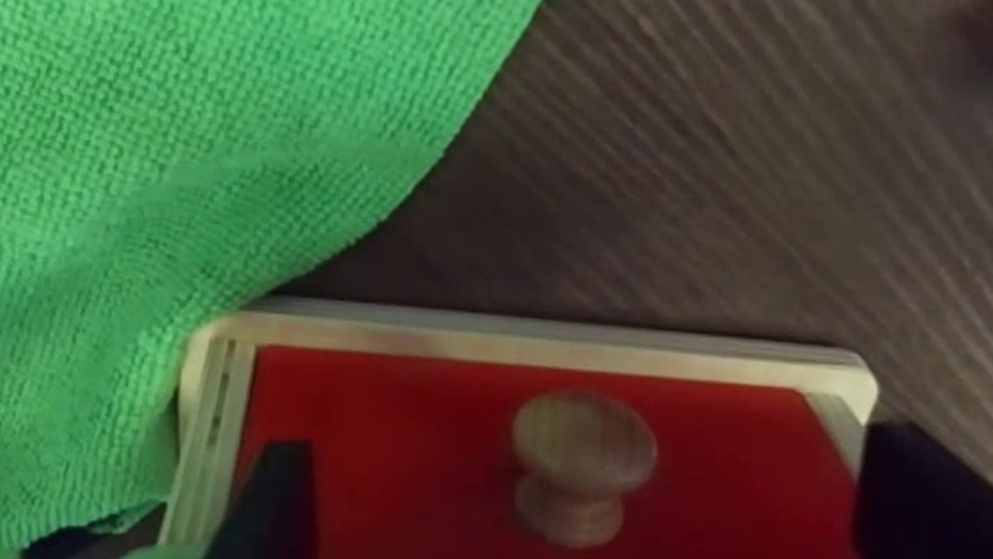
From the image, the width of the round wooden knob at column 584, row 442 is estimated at 0.022 m.
